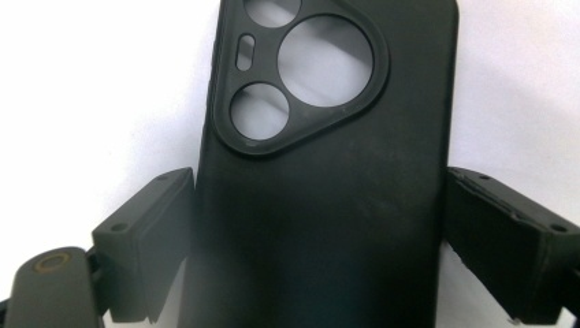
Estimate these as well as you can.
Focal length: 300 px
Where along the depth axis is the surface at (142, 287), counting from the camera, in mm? 61
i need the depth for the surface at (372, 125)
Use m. 0.080
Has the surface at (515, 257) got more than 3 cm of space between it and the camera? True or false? True.
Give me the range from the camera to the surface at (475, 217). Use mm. 73
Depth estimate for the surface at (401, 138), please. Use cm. 8.0
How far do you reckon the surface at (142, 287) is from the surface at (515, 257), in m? 0.079
